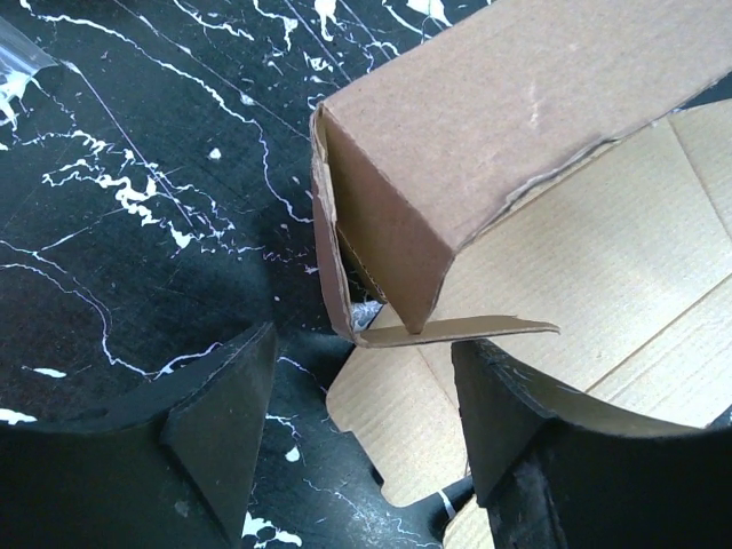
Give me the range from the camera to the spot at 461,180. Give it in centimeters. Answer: About 8.7 centimeters.
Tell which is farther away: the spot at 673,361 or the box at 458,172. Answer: The more distant is the spot at 673,361.
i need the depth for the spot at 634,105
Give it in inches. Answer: 3.6 inches or so.
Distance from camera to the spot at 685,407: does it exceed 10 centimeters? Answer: Yep.
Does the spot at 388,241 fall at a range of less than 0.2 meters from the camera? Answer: Yep.
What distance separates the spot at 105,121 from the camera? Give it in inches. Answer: The depth is 6.7 inches.
